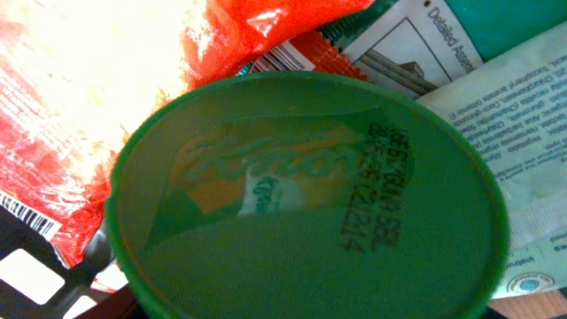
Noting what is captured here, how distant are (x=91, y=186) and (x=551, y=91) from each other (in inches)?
4.98

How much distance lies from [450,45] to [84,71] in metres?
0.094

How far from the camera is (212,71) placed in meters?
0.068

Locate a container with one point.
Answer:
(310, 195)

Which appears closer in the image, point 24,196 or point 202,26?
point 202,26

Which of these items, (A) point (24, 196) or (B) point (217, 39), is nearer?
(B) point (217, 39)

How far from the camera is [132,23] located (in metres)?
0.062

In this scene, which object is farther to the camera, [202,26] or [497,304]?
[497,304]

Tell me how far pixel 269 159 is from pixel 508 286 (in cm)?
9.0

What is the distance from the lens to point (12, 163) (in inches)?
3.19

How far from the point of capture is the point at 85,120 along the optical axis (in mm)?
74

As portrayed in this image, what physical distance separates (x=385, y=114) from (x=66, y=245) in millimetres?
116

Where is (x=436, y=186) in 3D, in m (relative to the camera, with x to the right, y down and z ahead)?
(0.032, 0.006, 0.060)

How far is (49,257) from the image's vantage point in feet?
0.433

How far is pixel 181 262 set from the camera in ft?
0.174

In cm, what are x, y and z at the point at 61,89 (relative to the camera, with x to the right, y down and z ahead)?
(-5.6, -1.8, 7.1)

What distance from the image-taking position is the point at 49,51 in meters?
0.067

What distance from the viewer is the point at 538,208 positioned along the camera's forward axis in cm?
7.9
